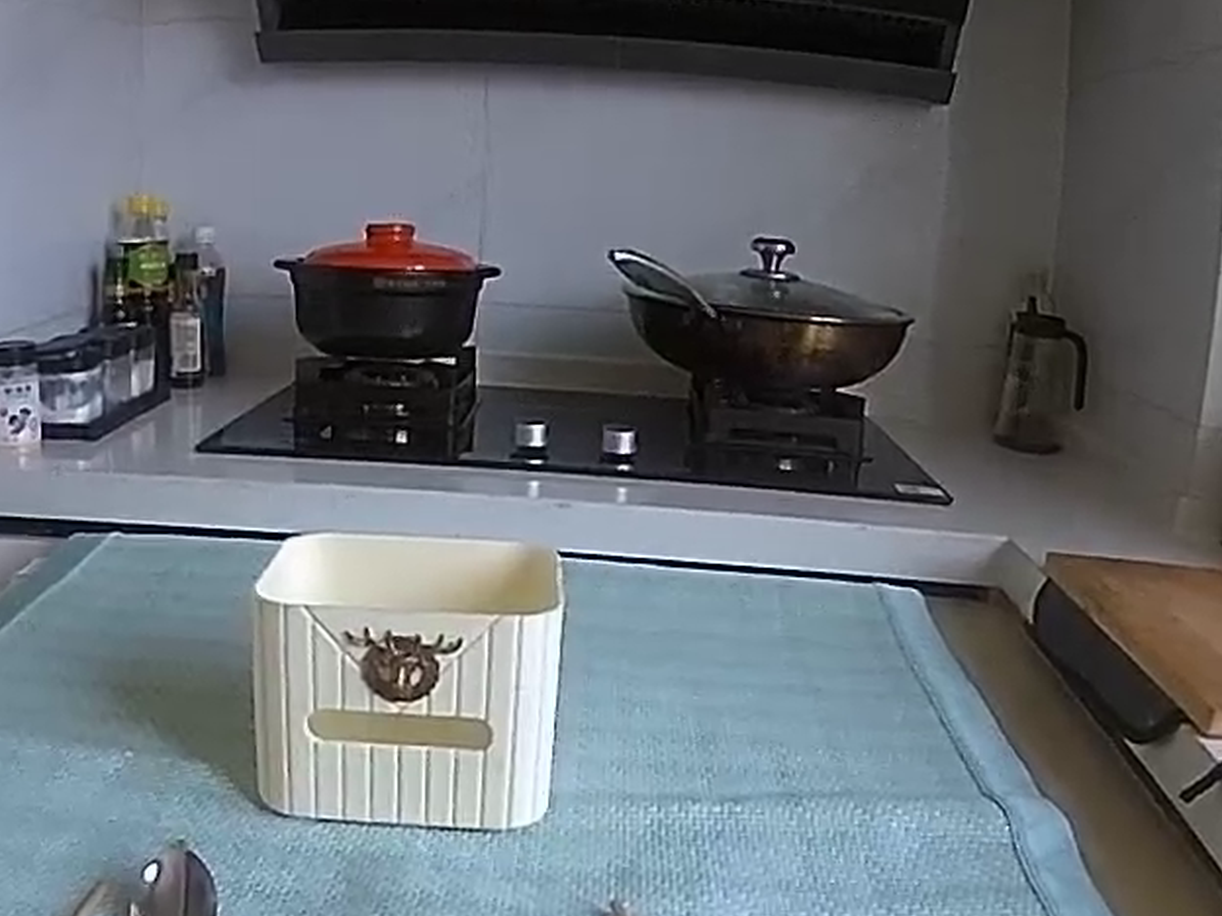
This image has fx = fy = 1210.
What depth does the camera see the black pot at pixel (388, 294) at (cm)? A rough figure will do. About 125 cm
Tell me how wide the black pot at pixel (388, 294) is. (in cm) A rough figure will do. About 20 cm
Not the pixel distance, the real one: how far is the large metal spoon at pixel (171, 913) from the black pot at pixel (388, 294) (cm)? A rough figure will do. About 86 cm
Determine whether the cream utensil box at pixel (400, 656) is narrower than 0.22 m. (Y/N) Y
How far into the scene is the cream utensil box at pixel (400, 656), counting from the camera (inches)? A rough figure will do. About 24 in
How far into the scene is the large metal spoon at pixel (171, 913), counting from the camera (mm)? About 538 mm
